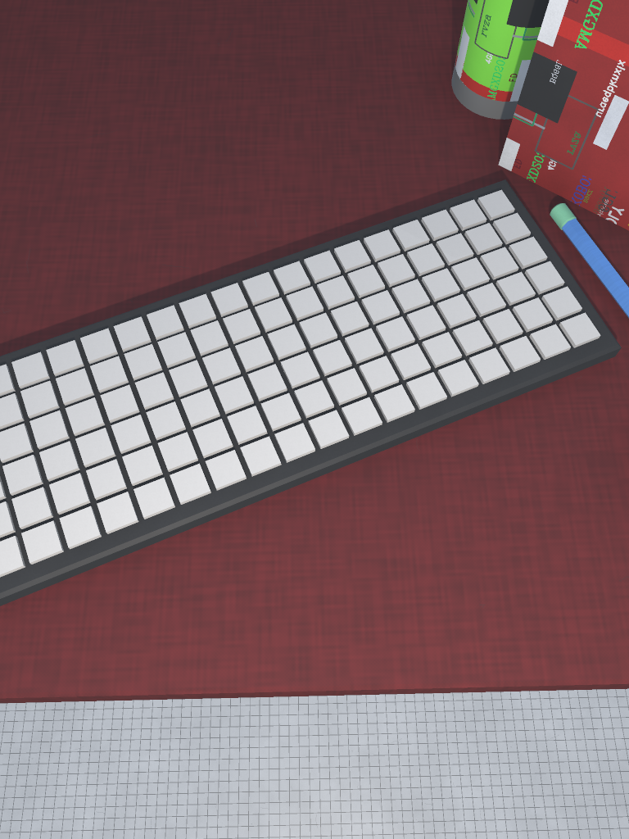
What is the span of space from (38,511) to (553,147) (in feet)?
1.167

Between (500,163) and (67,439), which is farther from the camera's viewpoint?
(500,163)

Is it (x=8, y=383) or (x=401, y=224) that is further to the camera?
(x=401, y=224)

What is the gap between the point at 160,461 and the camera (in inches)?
15.43

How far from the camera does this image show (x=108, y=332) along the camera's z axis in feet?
1.379

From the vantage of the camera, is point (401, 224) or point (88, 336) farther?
point (401, 224)

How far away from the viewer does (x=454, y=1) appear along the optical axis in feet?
1.832

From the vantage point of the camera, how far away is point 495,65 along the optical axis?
47.5cm

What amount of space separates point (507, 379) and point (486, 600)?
0.387ft

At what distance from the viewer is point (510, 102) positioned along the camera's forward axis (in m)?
0.498

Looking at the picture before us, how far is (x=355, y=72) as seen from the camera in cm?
52.8

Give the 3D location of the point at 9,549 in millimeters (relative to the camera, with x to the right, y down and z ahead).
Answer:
(-147, 63, 369)

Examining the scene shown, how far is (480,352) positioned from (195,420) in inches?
6.25

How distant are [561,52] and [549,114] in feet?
0.129

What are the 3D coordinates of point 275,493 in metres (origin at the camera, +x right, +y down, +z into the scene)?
(-0.020, 0.038, 0.396)

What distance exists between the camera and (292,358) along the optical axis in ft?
1.358

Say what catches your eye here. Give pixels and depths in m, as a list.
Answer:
- keyboard (277, 379): 0.409 m

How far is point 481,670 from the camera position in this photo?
1.192 feet
